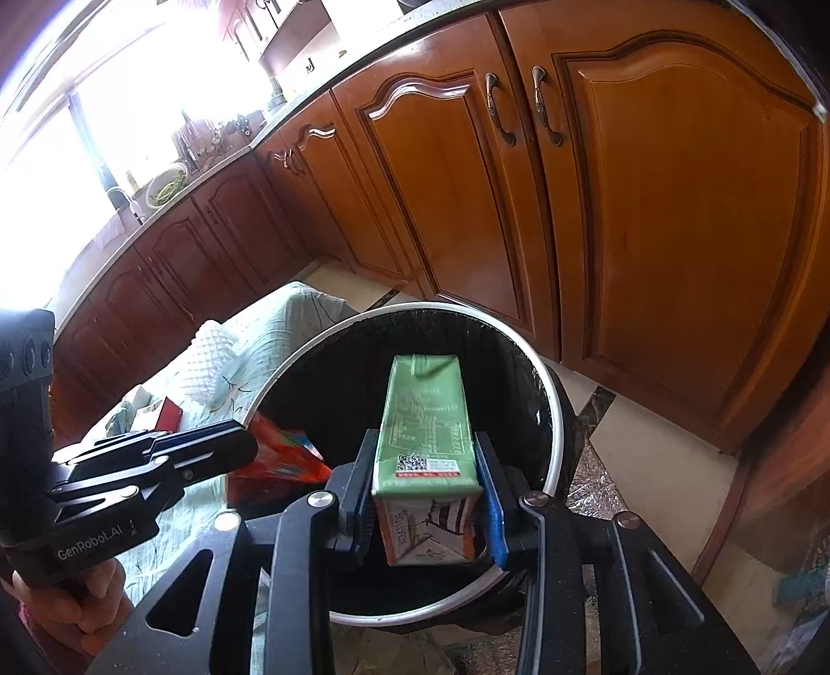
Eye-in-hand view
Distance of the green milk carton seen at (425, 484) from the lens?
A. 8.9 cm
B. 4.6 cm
A
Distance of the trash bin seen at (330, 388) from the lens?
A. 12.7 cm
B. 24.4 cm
B
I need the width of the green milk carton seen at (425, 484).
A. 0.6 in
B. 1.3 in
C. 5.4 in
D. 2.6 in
B
